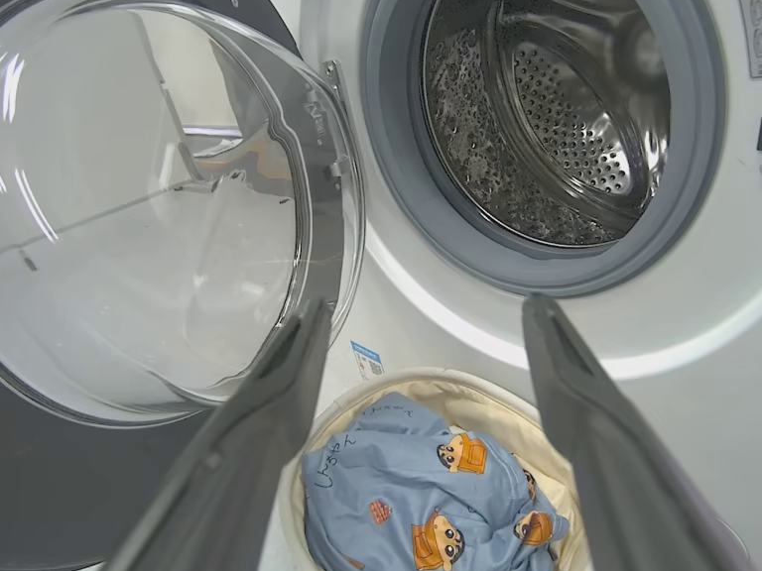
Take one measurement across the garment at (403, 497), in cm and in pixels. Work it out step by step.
Physical size ~ 21.2 cm
Edges: (306, 497), (546, 497)
Apparent size = 546 - 306 = 240 px
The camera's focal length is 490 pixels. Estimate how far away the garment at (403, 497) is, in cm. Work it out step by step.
Distance = focal length * physical size / apparent size = 490 * 21.2 / 240 = 43.3 cm
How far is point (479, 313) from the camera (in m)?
0.54
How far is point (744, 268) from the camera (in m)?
0.33
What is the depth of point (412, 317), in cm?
60.1
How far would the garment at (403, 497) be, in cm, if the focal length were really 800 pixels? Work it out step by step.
Distance = focal length * physical size / apparent size = 800 * 21.2 / 240 = 70.7 cm
